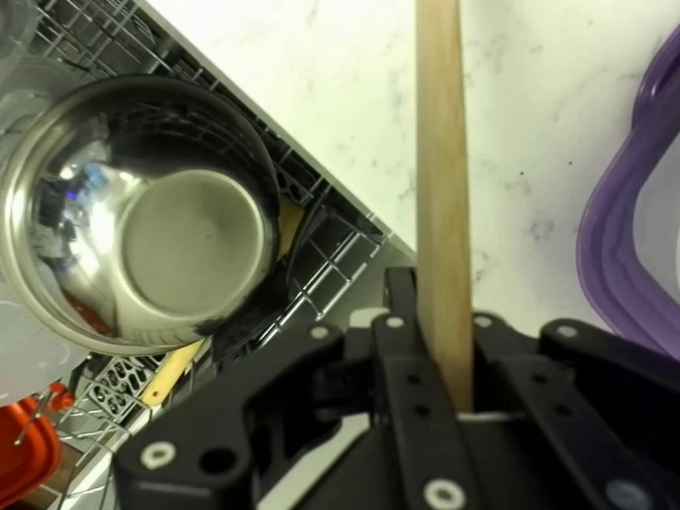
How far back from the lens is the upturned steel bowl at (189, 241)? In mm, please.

446 mm

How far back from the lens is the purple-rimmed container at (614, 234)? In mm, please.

235 mm

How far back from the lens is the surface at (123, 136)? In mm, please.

450 mm

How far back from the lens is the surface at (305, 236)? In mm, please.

569 mm

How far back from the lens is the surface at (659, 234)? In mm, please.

215 mm

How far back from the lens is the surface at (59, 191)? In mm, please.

453 mm

